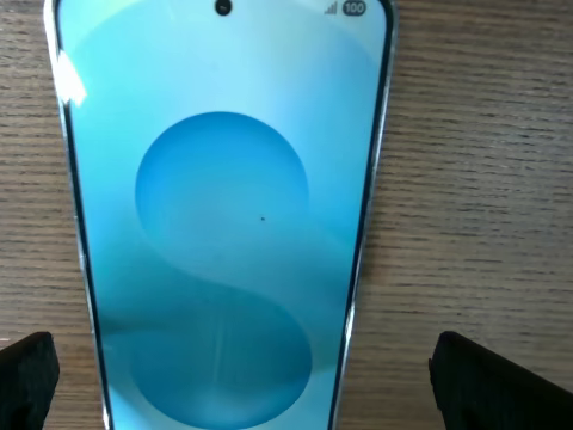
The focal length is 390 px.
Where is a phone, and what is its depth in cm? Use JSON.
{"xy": [221, 93], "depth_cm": 8.5}
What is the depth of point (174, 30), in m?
0.081
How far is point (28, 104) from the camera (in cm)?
9.2
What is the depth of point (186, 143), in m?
0.089
